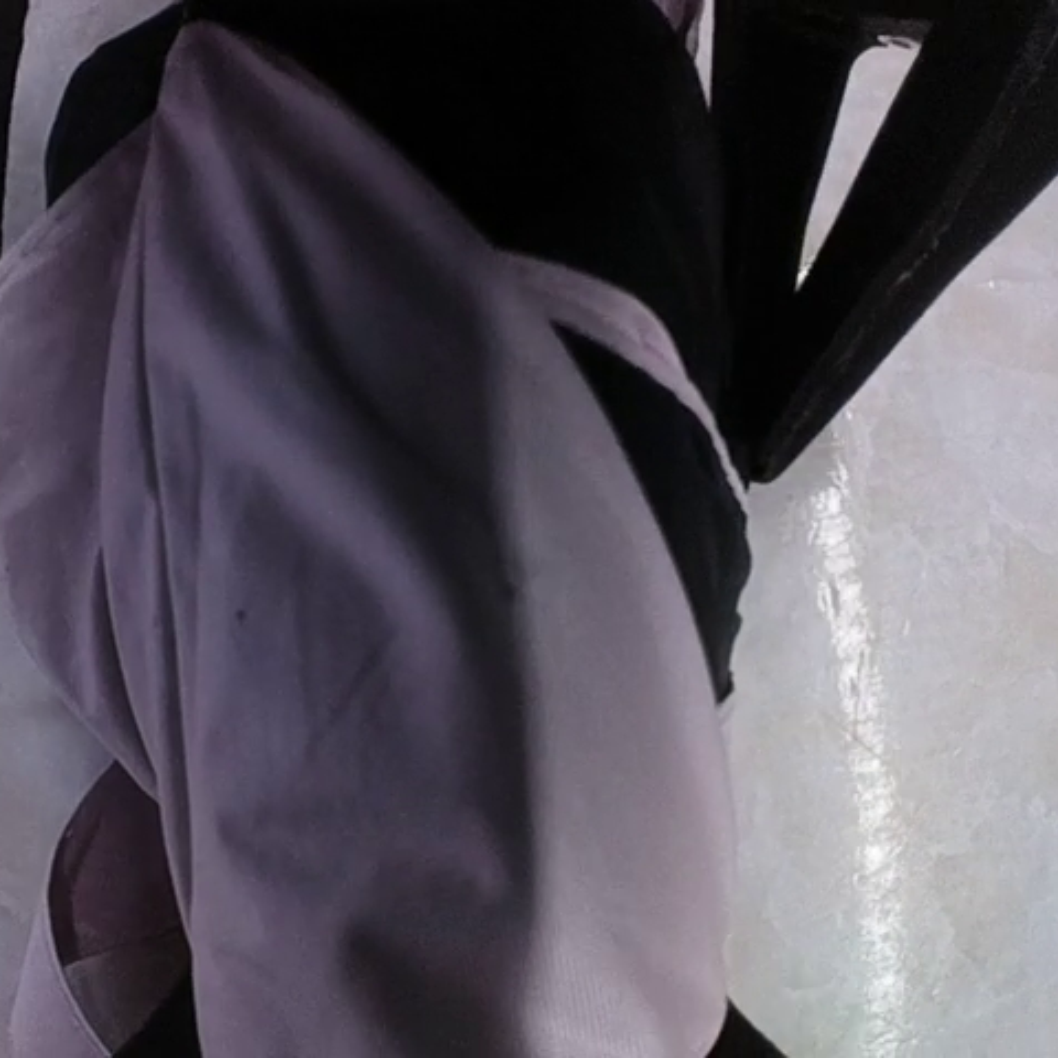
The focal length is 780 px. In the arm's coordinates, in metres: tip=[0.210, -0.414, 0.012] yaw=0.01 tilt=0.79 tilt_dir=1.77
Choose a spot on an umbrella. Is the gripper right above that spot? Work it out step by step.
Umbrella: pixel (382, 662)
Going straight down, the gripper lands at: (445, 907)
Gap right in the image: about 0.006 m (measured in the arm's xy plane; from this camera angle, the point appears left of the landing spot)
Gap up in the image: about 0.027 m
Image right, in the arm's axes = (cos(yaw), sin(yaw)) = (cos(0.01), sin(0.01)) = (1.000, 0.010)
Image up, in the arm's axes = (-sin(yaw), cos(yaw)) = (-0.010, 1.000)
Move = gap right * image right + gap up * image up = 0.006 * (1.000, 0.010) + 0.027 * (-0.010, 1.000) = (0.006, 0.027) m
Target = tip + move = (0.210, -0.414) + (0.006, 0.027) = (0.216, -0.387) m
Distance to move = sqrt(0.006^2 + 0.027^2) = 0.028 m
Lined up (within 0.02 m)? 0.028 >= 0.02, so no
